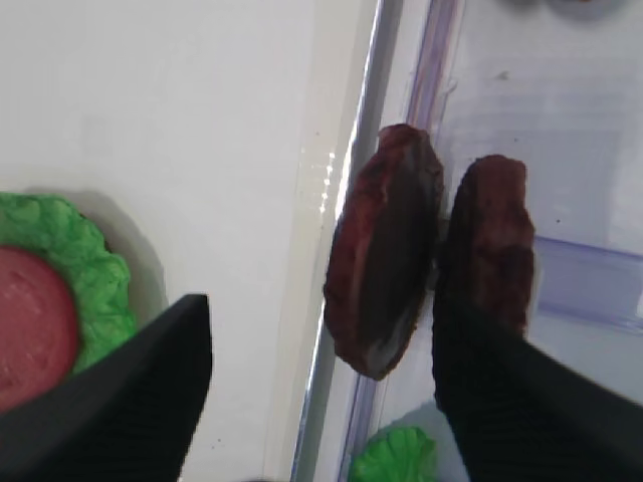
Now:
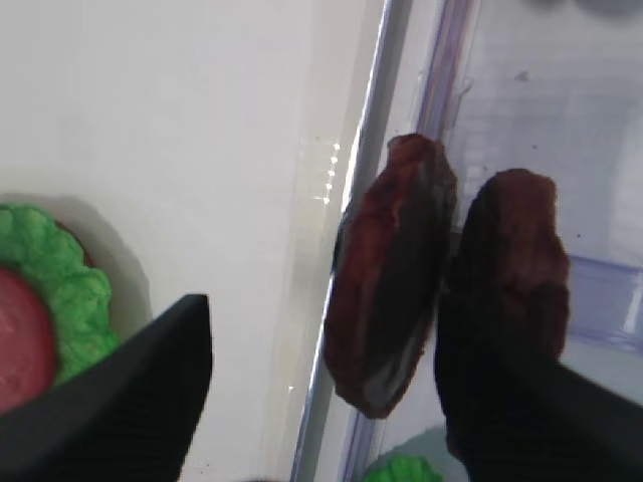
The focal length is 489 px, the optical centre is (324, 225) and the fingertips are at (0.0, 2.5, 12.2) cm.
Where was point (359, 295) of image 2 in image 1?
[353, 259]
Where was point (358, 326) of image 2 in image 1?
[353, 286]
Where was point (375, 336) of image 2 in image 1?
[368, 298]
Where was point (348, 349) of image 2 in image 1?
[344, 307]
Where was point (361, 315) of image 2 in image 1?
[355, 276]
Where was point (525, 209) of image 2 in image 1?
[498, 186]
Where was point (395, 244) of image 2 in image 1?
[384, 216]
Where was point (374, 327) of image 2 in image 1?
[367, 289]
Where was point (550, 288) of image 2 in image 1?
[517, 250]
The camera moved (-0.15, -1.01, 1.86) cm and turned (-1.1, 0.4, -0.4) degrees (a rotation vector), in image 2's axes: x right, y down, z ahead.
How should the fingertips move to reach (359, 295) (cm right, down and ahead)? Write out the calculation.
Match in image 1: (353, 259)
Lens distortion: small
Without the rotation = (353, 259) rotated by (1.1, -0.4, 0.4) degrees = (349, 250)
Shift in y = 250 - 295 = -45 px
Pixels from centre = 250 - 225 = 25 px
Depth = (focal length * move down - pixels from centre * move ahead) / shift = (489 * (-1.01) - 25 * 1.86) / (-45) = (-493.89 - 46.5) / (-45) = -540.39 / (-45) = 12.0 cm
Right of the camera = (x - centre x) * depth / focal length = (359 - 324) * 12.0 / 489 = 0.9 cm
Down from the camera = (y - centre y) * depth / focal length = (295 - 225) * 12.0 / 489 = 1.7 cm
Offset = (right, down, depth) - fingertips = (0.9, 1.7, 12.0) - (0.0, 2.5, 12.2) = (0.9, -0.8, -0.2) cm
If I closed now, would that point be between the fingertips? yes
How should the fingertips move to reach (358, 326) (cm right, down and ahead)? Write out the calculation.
Match in image 1: (353, 286)
Lens distortion: small
Without the rotation = (353, 286) rotated by (1.1, -0.4, 0.4) degrees = (349, 277)
Shift in y = 277 - 326 = -49 px
Pixels from centre = 277 - 225 = 52 px
Depth = (focal length * move down - pixels from centre * move ahead) / shift = (489 * (-1.01) - 52 * 1.86) / (-49) = (-493.89 - 96.72) / (-49) = -590.61 / (-49) = 12.1 cm
Right of the camera = (x - centre x) * depth / focal length = (358 - 324) * 12.1 / 489 = 0.8 cm
Down from the camera = (y - centre y) * depth / focal length = (326 - 225) * 12.1 / 489 = 2.5 cm
Offset = (right, down, depth) - fingertips = (0.8, 2.5, 12.1) - (0.0, 2.5, 12.2) = (0.8, 0.0, -0.1) cm
If I closed now, would that point be between the fingertips? yes
